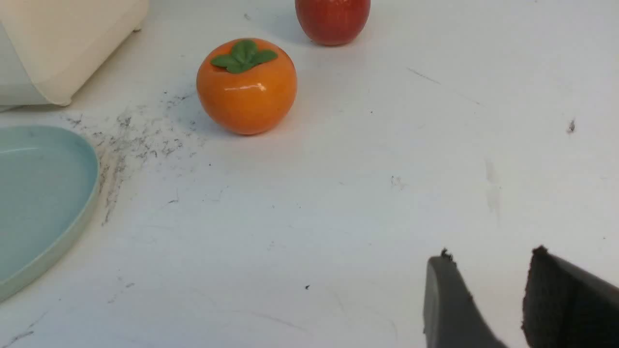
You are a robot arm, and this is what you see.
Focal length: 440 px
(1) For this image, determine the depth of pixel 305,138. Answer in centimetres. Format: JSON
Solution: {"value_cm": 36.4}
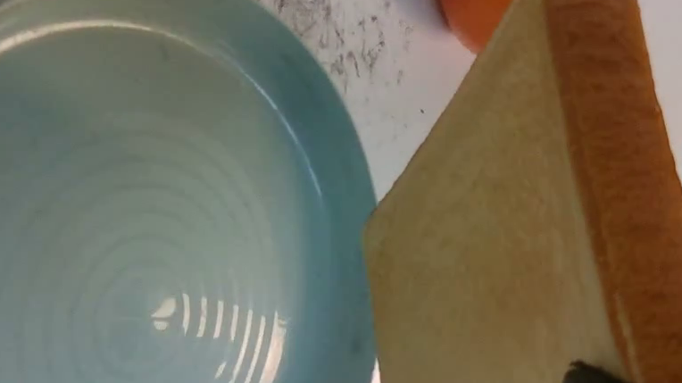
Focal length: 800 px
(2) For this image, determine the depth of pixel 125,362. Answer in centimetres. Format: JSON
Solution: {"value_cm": 22.6}
